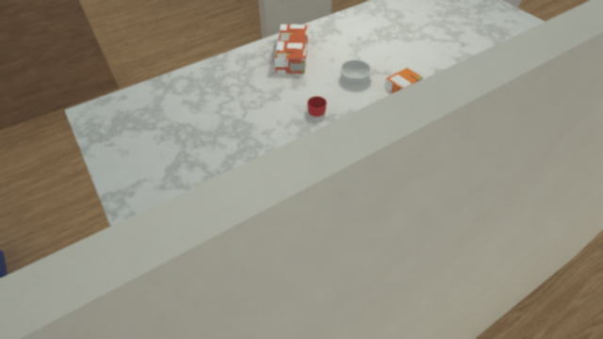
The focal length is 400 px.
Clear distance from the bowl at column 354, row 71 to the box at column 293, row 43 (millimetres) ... 98 mm
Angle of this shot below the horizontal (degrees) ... 50 deg
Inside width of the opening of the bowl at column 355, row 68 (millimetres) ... 78 mm
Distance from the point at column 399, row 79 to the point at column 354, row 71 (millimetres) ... 135 mm
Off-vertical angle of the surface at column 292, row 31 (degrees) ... 90 deg
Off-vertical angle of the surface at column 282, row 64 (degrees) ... 0 deg
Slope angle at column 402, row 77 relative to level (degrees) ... 0 deg
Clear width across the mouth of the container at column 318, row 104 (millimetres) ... 45 mm
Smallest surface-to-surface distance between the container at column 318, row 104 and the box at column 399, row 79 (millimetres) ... 184 mm
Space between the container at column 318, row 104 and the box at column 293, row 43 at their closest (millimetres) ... 136 mm
